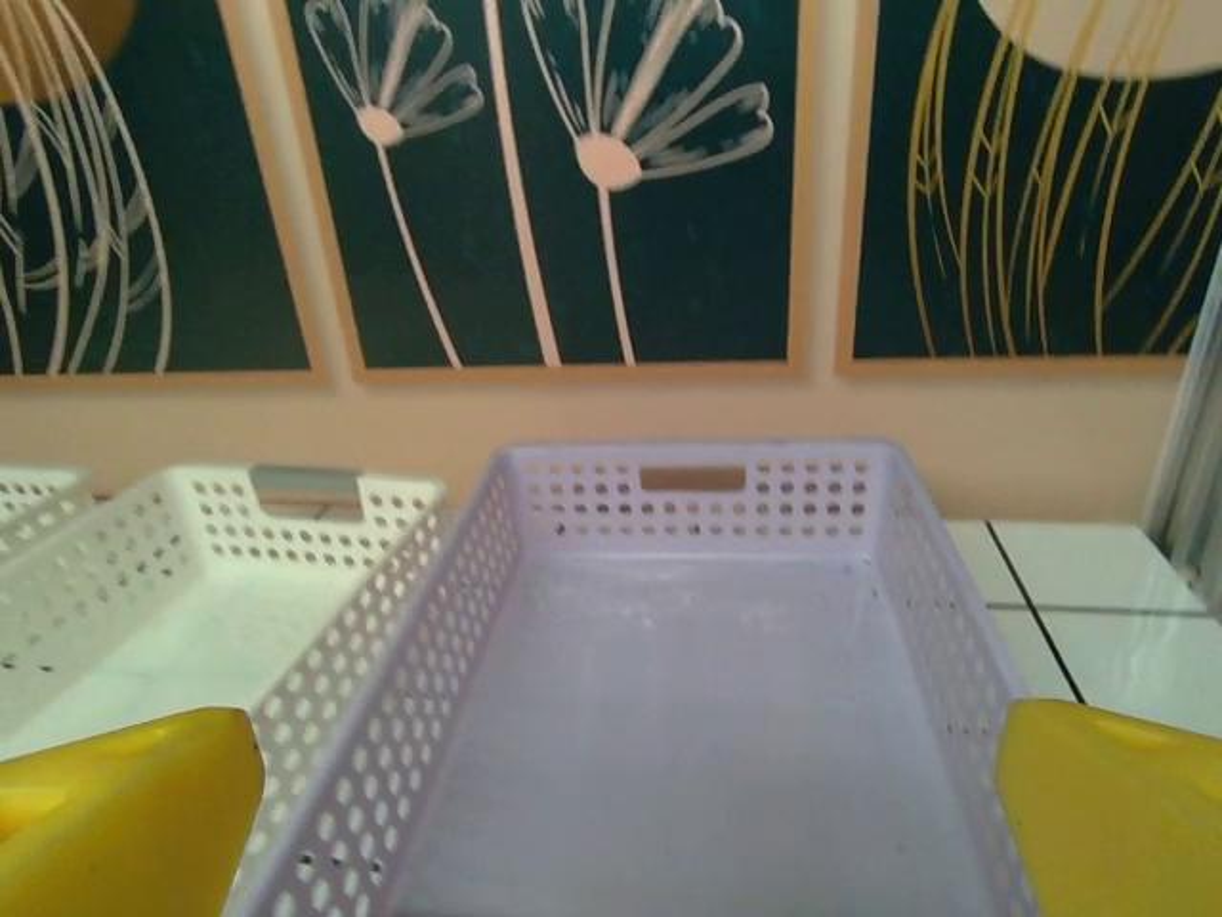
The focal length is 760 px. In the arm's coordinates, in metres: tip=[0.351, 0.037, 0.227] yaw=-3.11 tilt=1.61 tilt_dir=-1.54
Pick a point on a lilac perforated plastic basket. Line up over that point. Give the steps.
Lilac perforated plastic basket: at (701, 679)
Going straight down, the gripper lands: below the picture
Gap right in the picture ≈ 0.031 m
Gap up in the picture ≈ 0.249 m
Picture right, in the arm's axes = (cos(yaw), sin(yaw)) = (cos(-3.11), sin(-3.11)) = (-1.000, -0.032)
Picture up, in the arm's axes = (-sin(yaw), cos(yaw)) = (0.032, -1.000)
Move = gap right × picture right + gap up × picture up = 0.031 × (-1.000, -0.032) + 0.249 × (0.032, -1.000) = (-0.023, -0.250) m
New position = tip + move = (0.351, 0.037) + (-0.023, -0.250) = (0.328, -0.213) m
Distance to move = √((-0.023)² + (-0.250)²) = 0.251 m
Lined up already (within 0.02 m)? 0.251 ≥ 0.02, so no
